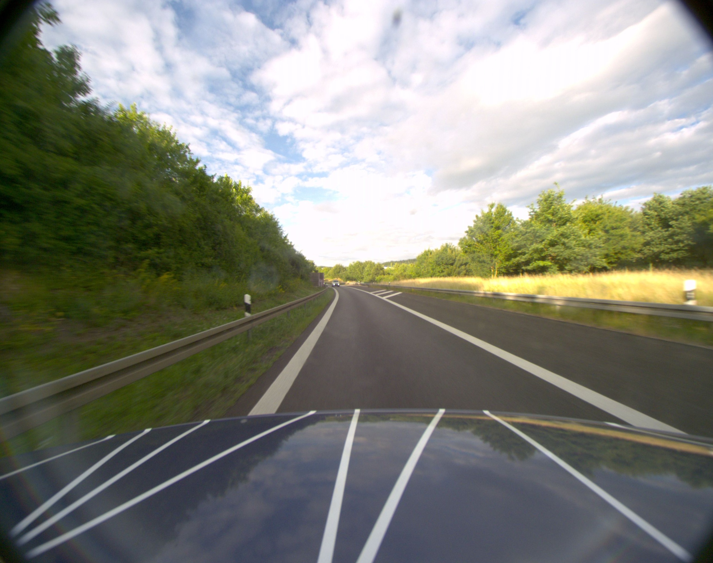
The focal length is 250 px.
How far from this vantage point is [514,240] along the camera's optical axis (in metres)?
25.6

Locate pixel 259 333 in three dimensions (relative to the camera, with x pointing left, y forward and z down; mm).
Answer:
(2933, 7483, 1478)

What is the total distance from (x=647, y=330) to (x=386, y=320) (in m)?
7.20

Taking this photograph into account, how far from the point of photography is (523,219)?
73.0ft

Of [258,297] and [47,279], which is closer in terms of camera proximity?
[47,279]

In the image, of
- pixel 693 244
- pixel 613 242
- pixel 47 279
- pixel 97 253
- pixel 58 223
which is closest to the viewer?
pixel 47 279

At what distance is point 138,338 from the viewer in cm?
591

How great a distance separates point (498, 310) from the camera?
457 inches

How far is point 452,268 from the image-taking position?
4478 cm

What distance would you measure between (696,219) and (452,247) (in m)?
28.1

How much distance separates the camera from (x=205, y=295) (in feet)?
31.2

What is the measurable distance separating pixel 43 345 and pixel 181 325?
3.10 metres

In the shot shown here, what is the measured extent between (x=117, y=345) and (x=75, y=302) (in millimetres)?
1320

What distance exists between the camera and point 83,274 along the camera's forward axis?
679 centimetres

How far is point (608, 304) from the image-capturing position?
8390mm

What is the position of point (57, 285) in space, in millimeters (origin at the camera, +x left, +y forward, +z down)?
(7365, 6146, 27)

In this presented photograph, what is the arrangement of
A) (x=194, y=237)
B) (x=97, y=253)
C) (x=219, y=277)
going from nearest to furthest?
(x=97, y=253), (x=194, y=237), (x=219, y=277)

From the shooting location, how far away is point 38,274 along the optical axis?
5846 millimetres

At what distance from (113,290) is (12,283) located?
5.27 feet

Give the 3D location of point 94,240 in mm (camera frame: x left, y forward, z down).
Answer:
(7190, 6841, -1201)

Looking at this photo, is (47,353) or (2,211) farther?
(2,211)

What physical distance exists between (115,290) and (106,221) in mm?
2332
